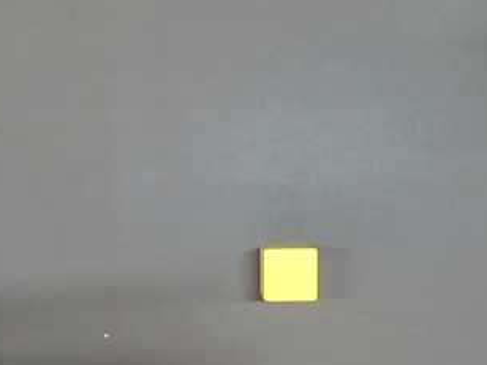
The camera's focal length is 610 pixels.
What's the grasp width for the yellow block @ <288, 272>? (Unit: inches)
Somewhere near 2.0 inches.

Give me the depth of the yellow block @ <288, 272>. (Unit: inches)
Estimated at 22.1 inches.

